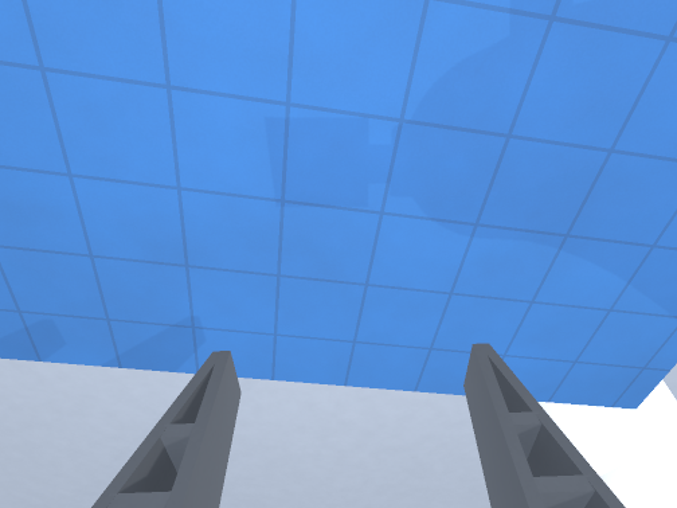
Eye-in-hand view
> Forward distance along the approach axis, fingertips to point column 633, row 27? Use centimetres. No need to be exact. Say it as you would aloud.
eight centimetres
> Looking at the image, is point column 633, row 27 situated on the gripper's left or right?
right
